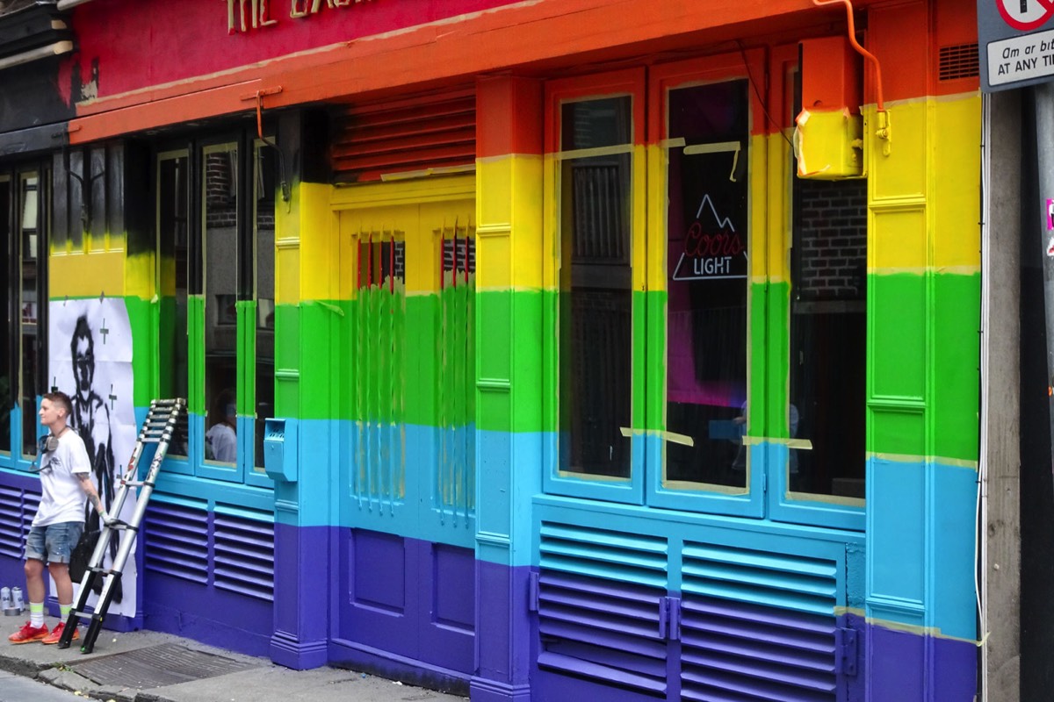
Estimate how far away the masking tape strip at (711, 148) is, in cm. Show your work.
Opposite edges: (683, 150), (741, 146)
Physical span ~ 28.9 cm
Span in the image = sqrt((741 - 683)**2 + (150 - 146)**2) = 58 px
Focal length ~ 1310 px
Depth = focal length * physical span / span in the image = 1310 * 28.9 / 58 = 652.7 cm
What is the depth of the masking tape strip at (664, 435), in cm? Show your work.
Opposite edges: (619, 429), (694, 441)
Physical span ~ 38.9 cm
Span in the image = sqrt((694 - 619)**2 + (441 - 429)**2) = 76 px
Depth = focal length * physical span / span in the image = 1310 * 38.9 / 76 = 670.5 cm
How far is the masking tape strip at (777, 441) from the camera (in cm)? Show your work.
Opposite edges: (742, 439), (813, 445)
Physical span ~ 33.7 cm
Span in the image = sqrt((813 - 742)**2 + (445 - 439)**2) = 71 px
Depth = focal length * physical span / span in the image = 1310 * 33.7 / 71 = 621.8 cm
